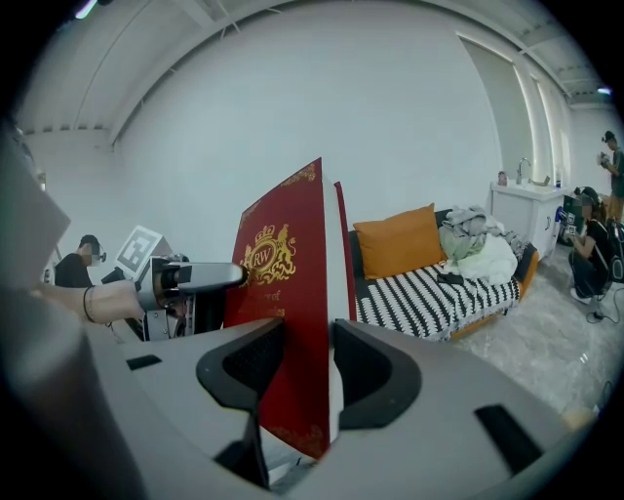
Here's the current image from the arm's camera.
[request] Need depth of the book at (x=287, y=312) from the camera. Roughly is fine. Don't use digits.
[reply] five inches
[request] How far is the surface at (x=243, y=243) from where the picture was taken? Roughly is fine. Don't use digits.
[reply] seven inches
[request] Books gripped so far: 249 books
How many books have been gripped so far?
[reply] 249 books
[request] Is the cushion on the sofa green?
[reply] No, it's orange.
[request] Find the depth of the surface at (x=379, y=195). Roughly is fine. Don't use digits.
[reply] thirty-six inches
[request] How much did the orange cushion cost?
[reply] I can't tell its price from the photo.
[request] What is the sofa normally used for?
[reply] Sitting or lounging.
